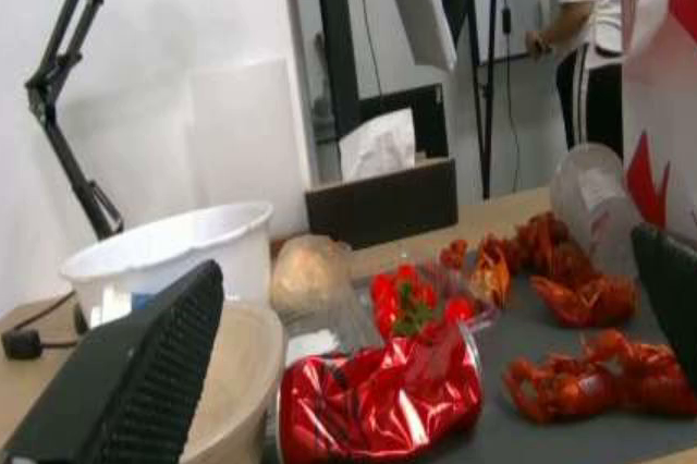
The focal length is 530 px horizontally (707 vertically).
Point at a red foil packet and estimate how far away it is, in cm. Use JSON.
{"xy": [370, 407], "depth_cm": 33.7}
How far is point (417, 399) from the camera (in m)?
0.332
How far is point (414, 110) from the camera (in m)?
2.795
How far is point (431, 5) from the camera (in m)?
1.317
